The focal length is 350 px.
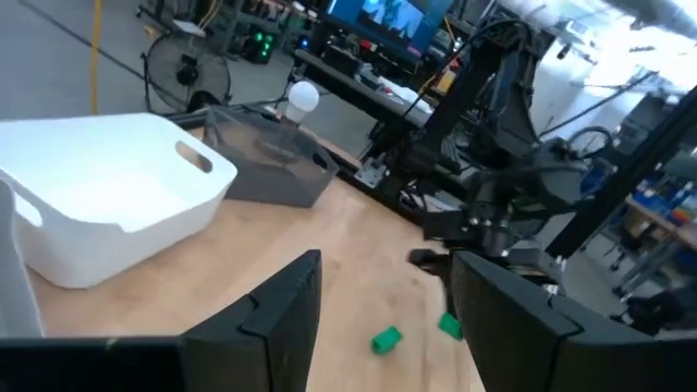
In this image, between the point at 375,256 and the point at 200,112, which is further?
the point at 200,112

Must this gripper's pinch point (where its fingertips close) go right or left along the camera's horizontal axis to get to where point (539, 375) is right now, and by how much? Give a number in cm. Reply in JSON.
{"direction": "right", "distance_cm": 2.4}

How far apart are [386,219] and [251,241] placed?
32.5cm

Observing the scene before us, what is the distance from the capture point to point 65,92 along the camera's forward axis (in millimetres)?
2070

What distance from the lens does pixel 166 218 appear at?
325 mm

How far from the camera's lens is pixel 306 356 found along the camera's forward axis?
87mm

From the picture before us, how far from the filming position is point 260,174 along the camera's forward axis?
1.634ft

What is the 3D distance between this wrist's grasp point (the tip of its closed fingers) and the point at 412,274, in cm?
48.6

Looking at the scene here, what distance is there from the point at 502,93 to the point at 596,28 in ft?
15.88

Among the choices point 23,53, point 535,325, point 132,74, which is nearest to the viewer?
point 535,325

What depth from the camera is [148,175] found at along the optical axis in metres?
0.45

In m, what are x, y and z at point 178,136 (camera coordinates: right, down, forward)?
(-0.210, -0.076, 0.425)

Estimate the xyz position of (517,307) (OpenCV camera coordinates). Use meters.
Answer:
(0.033, 0.022, 0.070)

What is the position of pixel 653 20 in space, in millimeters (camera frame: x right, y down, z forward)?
(3280, -1945, 3789)

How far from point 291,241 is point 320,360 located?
0.604ft

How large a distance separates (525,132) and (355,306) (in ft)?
1.06

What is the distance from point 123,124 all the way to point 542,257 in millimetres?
463

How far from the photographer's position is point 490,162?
0.44 metres

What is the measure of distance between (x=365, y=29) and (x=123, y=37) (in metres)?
3.21

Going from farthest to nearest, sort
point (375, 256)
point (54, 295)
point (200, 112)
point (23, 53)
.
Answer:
point (23, 53), point (200, 112), point (375, 256), point (54, 295)

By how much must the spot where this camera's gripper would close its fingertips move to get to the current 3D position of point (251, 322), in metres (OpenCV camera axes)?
(-0.028, 0.003, -0.047)

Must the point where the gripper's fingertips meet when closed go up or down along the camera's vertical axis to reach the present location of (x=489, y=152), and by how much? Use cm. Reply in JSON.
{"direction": "up", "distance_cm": 7.7}

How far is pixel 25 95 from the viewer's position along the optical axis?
1869 millimetres

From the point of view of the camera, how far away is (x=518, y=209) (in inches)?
15.94

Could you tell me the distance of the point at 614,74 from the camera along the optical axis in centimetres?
411.8

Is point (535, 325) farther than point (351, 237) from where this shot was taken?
No

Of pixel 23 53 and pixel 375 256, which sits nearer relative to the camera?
pixel 375 256
